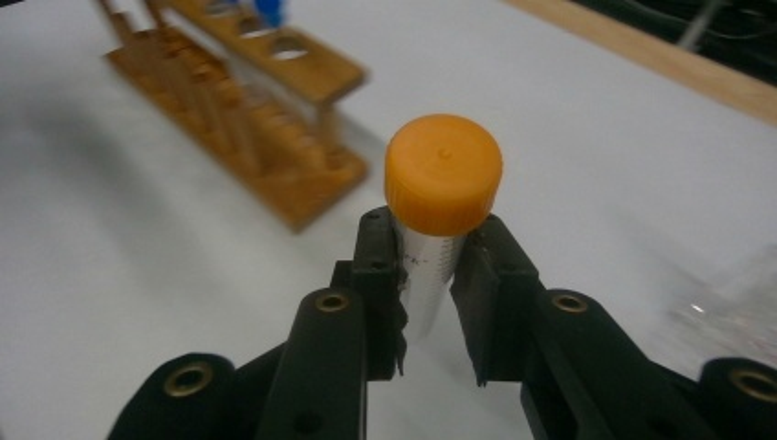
**Question:** Find the true width of the orange cap at [444, 156]. In cm, please.
**Answer:** 1.6 centimetres.

**Question:** Which of the wooden tube rack at [281, 151] and the orange cap at [444, 156] is at the front, depth-wise?
**Answer:** The orange cap.

**Question:** Straight-line distance, the wooden tube rack at [281, 151] to the orange cap at [444, 156]? In cm, please.
**Answer:** 22.8 centimetres.

